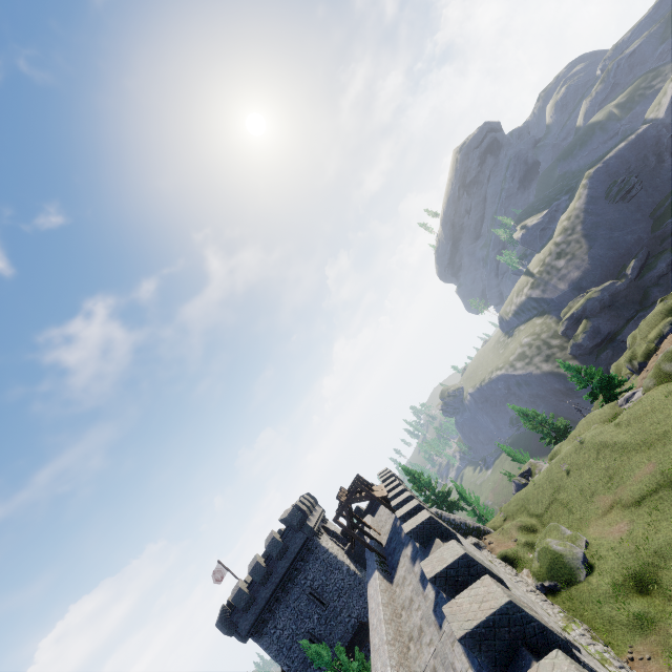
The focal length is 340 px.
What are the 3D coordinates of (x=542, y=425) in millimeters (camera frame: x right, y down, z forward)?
(28899, 12575, 47062)

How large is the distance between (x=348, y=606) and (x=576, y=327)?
78.1 metres

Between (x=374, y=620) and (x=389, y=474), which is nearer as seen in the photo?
(x=374, y=620)

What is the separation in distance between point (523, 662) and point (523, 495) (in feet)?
120

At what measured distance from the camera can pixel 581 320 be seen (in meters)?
77.9

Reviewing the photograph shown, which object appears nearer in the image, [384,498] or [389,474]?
[384,498]

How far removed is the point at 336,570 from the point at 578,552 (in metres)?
19.9

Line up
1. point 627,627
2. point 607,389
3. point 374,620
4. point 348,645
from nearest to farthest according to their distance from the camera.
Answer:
point 374,620, point 627,627, point 348,645, point 607,389

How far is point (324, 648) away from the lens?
23.5m

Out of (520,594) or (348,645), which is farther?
(348,645)

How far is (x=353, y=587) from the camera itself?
30.9 metres

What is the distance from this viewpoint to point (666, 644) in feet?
51.7

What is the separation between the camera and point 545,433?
152ft

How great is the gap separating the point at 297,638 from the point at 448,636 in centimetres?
2687

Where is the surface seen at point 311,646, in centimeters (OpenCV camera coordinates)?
(-171, 2151, 2330)

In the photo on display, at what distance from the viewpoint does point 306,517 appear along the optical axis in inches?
1358

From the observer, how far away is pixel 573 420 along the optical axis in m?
79.8

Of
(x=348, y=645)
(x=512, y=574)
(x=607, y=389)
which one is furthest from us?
(x=607, y=389)

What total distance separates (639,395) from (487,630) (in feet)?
119

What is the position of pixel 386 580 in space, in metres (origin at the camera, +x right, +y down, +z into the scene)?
(2.84, 13.60, 18.72)

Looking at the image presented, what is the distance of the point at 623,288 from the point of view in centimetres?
7462

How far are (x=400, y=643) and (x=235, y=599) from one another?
24.1 m

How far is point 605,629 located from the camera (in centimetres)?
1805
